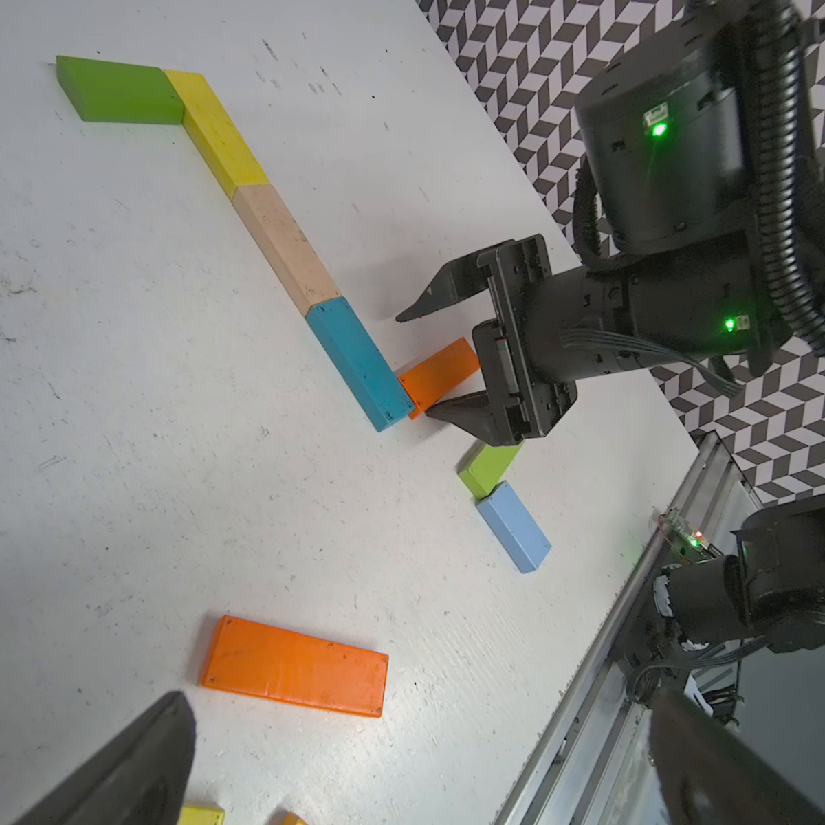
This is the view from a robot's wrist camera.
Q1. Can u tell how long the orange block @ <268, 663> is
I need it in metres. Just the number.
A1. 0.090

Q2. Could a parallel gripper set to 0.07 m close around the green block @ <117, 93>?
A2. yes

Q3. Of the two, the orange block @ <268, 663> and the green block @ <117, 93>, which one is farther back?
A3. green block

